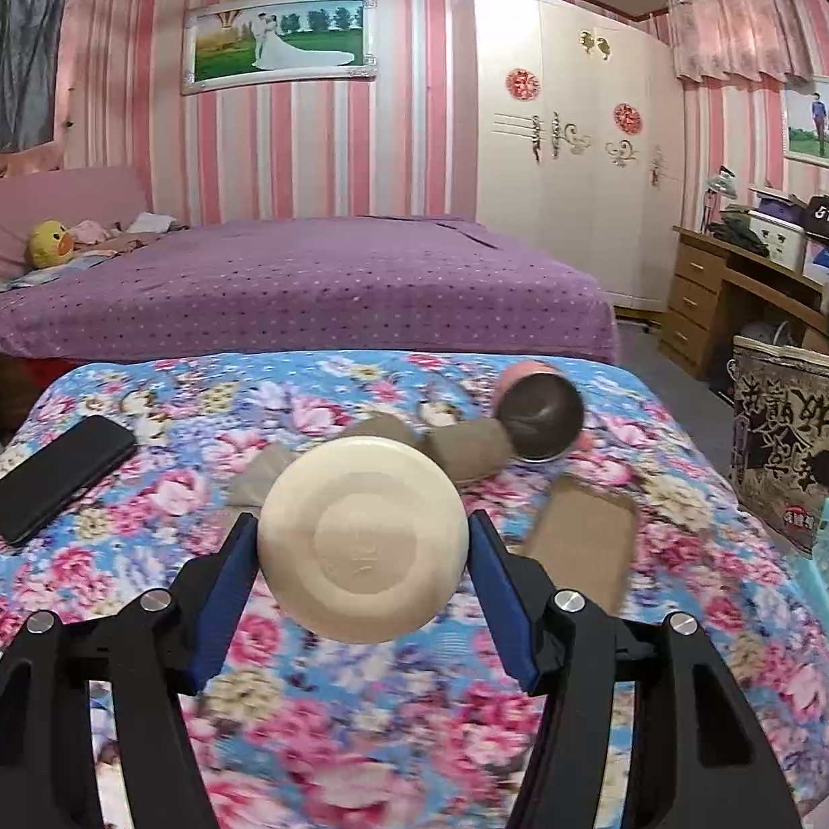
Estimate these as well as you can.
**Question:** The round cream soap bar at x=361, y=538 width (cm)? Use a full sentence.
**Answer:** For the round cream soap bar at x=361, y=538, the width is 5.6 centimeters.

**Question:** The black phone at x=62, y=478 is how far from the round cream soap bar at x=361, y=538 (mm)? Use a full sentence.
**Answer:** A straight line from the round cream soap bar at x=361, y=538 to the black phone at x=62, y=478 would be 297 millimeters long.

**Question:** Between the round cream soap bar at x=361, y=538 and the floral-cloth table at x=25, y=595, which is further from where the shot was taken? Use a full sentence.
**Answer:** From the camera's viewpoint, the farther of the floral-cloth table at x=25, y=595 and the round cream soap bar at x=361, y=538 is the floral-cloth table.

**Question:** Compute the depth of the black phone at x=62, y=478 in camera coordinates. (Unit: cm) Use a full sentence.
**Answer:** The depth of the black phone at x=62, y=478 is 27.3 centimeters.

